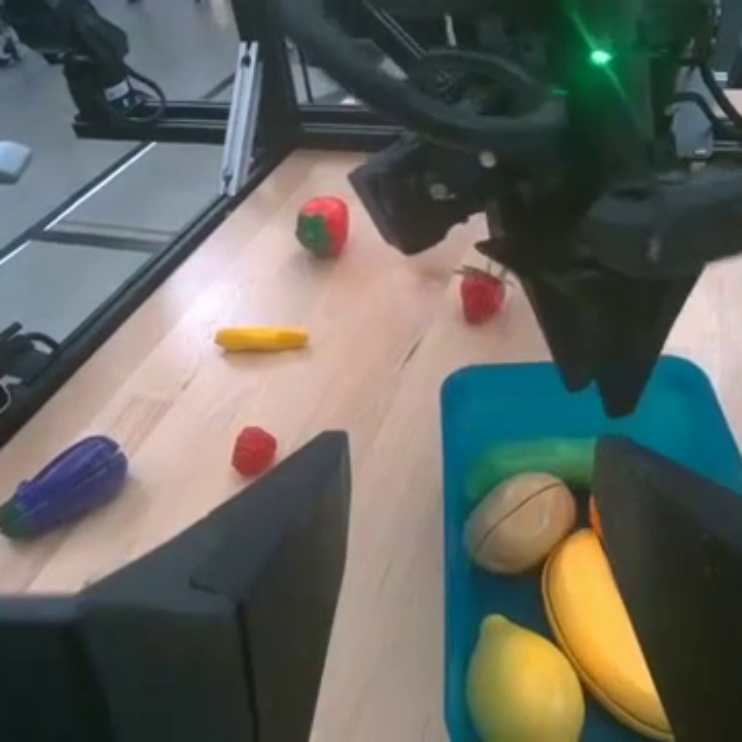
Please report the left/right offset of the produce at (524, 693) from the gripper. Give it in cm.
Right: 3.5 centimeters
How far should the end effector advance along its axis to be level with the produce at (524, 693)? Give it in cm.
9.5 centimeters
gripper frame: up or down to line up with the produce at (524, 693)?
Down
